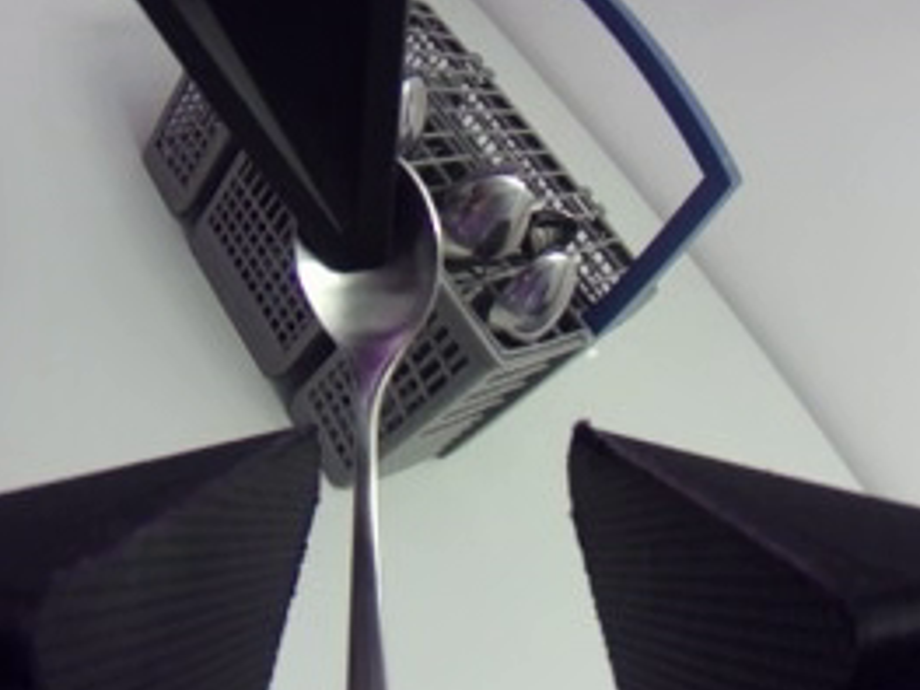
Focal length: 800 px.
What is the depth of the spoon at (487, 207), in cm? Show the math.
Real span ~ 3.3 cm
Opposite edges: (487, 173), (487, 260)
Span in pixels = 260 - 173 = 87 px
Depth = focal length * real span / span in pixels = 800 * 3.3 / 87 = 30.3 cm
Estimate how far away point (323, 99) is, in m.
0.133
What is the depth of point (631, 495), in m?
0.087
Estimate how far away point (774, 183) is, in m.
0.725
